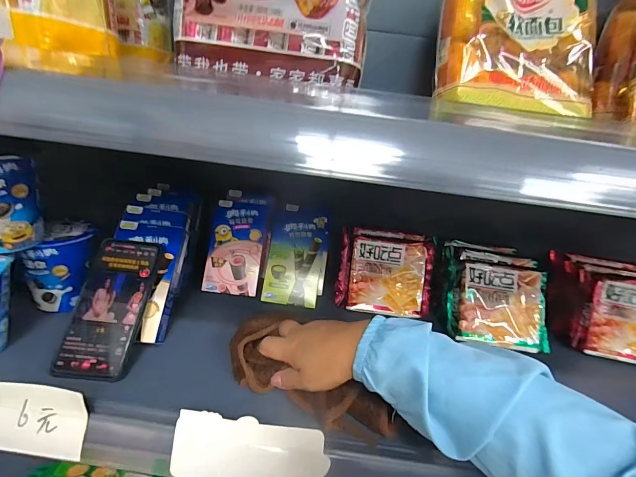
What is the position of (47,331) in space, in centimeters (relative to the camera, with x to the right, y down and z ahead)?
(-34.4, 11.8, 40.8)

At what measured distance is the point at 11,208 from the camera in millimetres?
345

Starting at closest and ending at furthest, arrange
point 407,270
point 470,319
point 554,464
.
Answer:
point 554,464 → point 470,319 → point 407,270

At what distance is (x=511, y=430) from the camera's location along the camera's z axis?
23.7 cm

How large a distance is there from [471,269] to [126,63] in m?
0.525

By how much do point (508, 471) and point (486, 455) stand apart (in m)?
0.016

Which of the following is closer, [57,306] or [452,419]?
[452,419]

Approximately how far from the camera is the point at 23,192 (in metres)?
0.350

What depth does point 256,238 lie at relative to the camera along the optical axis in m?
0.523

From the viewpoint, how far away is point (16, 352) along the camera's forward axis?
1.207 ft

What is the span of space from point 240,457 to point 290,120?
1.039 ft

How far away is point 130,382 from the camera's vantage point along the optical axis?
35.4cm

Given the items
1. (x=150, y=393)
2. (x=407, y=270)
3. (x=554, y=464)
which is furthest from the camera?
(x=407, y=270)

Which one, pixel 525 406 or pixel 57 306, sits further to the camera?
pixel 57 306

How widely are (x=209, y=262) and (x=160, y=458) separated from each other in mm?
261

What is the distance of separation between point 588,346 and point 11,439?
0.729m

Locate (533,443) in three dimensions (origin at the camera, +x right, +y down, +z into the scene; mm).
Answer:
(154, 147, 229)

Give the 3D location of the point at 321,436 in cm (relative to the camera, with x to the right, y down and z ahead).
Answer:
(0.4, 18.9, 30.5)

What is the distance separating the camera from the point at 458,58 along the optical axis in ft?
1.223

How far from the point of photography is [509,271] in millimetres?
493

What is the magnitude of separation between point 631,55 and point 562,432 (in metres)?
0.453

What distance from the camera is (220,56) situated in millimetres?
284

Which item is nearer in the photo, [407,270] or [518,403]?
[518,403]
